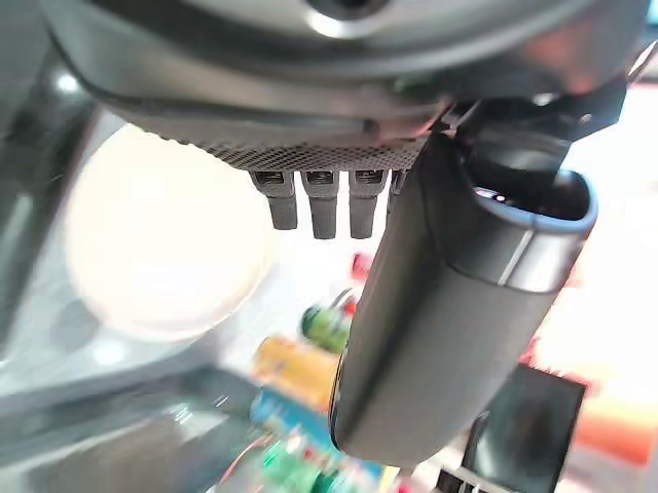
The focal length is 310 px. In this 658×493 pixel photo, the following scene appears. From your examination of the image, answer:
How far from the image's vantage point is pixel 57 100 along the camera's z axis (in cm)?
19.7

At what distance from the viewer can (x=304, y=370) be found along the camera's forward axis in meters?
0.407

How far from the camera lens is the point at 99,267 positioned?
0.732ft

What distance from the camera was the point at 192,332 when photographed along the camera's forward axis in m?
0.305

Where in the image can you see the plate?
[155, 248]

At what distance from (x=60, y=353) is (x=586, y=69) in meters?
0.335

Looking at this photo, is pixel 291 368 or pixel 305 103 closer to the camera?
pixel 305 103

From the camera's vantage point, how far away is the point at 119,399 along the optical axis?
0.297 m

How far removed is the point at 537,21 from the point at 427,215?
0.093 ft

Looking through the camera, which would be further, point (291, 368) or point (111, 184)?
point (291, 368)

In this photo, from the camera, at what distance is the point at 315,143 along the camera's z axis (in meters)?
0.068

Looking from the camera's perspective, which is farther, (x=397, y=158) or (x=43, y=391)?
(x=43, y=391)

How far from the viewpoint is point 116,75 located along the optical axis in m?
0.048

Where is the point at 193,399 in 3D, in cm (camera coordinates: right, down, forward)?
(-18.1, 17.0, 37.9)

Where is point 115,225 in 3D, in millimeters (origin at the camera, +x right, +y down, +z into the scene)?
(-165, -24, 227)

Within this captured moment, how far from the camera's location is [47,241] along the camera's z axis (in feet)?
0.682

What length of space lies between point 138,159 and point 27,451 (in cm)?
24.2

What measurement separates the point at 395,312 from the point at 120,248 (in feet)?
0.816
